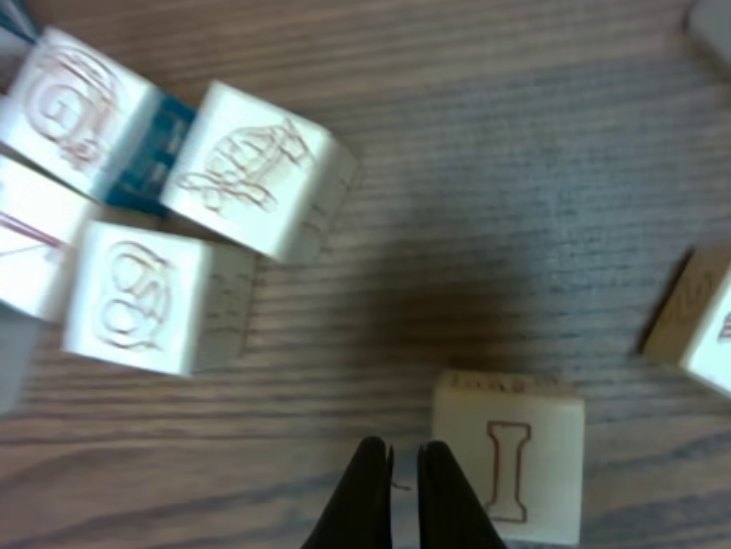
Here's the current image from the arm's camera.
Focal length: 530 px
Q: Which object, point (285, 417) or point (134, 318), has more distance to the camera? Answer in JSON.
A: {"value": "point (285, 417)"}
Q: How far off is point (689, 465) from whoever took this picture? In millimeters, please. Answer in JSON.
A: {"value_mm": 122}
Q: I'm wondering how far point (134, 318) is from point (591, 100). In millimeters, please. Answer in JSON.
A: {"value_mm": 122}
Q: What's the distance from my viewpoint to point (591, 100)? In millimeters, please. Answer in JSON.
A: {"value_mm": 130}
Q: Looking at this photo, what's the depth of point (106, 103)? In millimeters, please. Answer in JSON.
A: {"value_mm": 125}
Q: How far are point (106, 103) and point (285, 417) from each other? In millimeters, please. Answer in JSON.
A: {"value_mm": 88}
Q: Based on this photo, what's the distance between point (598, 282) and point (689, 465)? In millimeters, please. Answer in JSON.
A: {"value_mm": 50}
